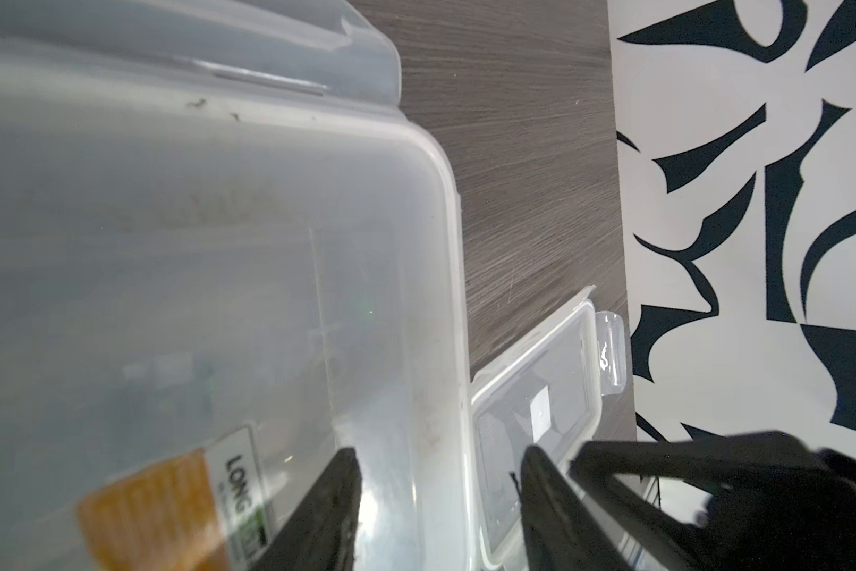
<question>After going 0.3 meters forward, am I still short of the white sticker at pixel <542, 402>? Write 1 for yes and 0 for no.</question>
<answer>0</answer>
<question>How should I move, left or right, to get my gripper in line with the white sticker at pixel <542, 402>?</question>
<answer>Right</answer>
